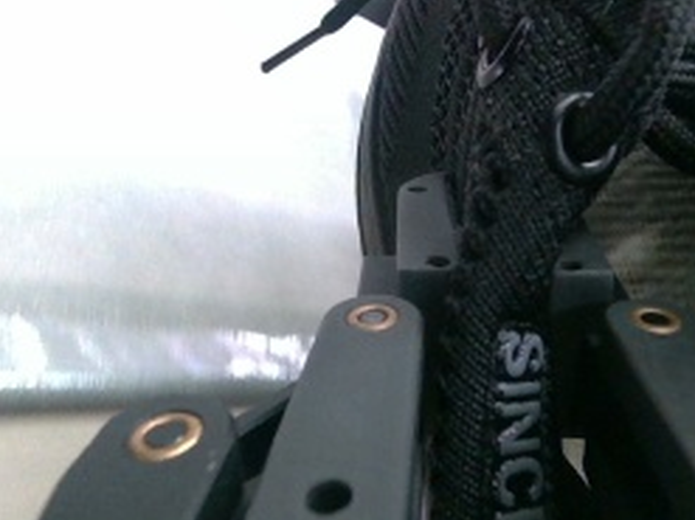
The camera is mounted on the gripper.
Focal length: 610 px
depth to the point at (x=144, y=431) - 6.5 cm
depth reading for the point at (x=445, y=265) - 8.6 cm
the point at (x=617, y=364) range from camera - 6.8 cm
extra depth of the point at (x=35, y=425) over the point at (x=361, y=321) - 24.5 cm
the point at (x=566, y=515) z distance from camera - 7.6 cm
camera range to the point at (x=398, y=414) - 6.1 cm
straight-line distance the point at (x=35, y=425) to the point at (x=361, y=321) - 29.6 cm
